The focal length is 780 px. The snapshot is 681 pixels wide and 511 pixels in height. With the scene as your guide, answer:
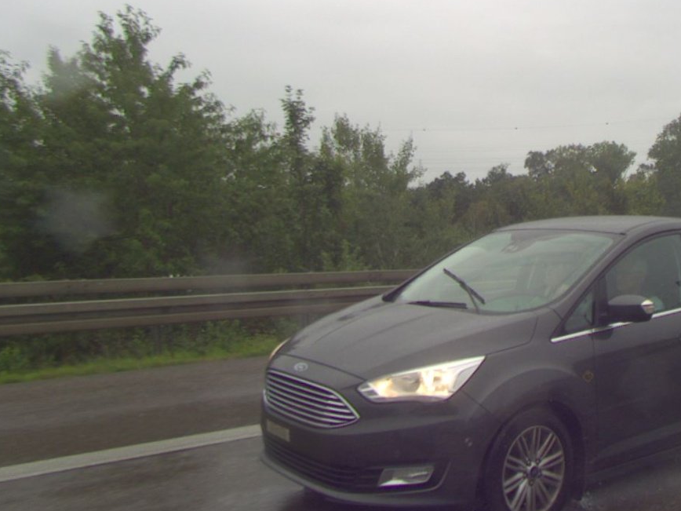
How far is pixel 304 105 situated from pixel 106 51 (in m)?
6.47

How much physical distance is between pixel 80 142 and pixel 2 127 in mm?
2283

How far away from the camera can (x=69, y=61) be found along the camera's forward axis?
1558cm

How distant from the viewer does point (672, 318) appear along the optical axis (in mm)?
4355

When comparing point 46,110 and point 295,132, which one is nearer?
point 46,110

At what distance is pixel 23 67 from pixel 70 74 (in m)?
1.12

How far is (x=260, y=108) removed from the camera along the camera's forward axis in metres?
17.4

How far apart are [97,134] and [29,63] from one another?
1.92 metres

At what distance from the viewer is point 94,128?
15287 millimetres

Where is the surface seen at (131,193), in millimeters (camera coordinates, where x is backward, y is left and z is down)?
(-14738, 3660, -1078)

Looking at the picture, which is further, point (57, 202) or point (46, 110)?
point (46, 110)

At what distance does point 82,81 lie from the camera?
601 inches

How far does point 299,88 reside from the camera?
823 inches

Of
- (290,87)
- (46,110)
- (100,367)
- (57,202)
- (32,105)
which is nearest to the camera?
(100,367)

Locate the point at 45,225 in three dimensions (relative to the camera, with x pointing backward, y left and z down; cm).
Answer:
(-1753, 604, -63)

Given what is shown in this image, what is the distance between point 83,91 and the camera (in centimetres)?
1734

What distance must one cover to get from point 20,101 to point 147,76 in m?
2.27

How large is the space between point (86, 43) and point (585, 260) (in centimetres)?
1172

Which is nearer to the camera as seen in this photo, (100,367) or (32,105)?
(100,367)

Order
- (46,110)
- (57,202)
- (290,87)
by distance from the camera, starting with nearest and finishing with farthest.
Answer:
(57,202), (46,110), (290,87)

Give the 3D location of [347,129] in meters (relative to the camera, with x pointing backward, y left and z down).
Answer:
(-26.34, -0.31, -4.09)

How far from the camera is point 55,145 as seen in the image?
15.8 meters

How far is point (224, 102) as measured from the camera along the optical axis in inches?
749
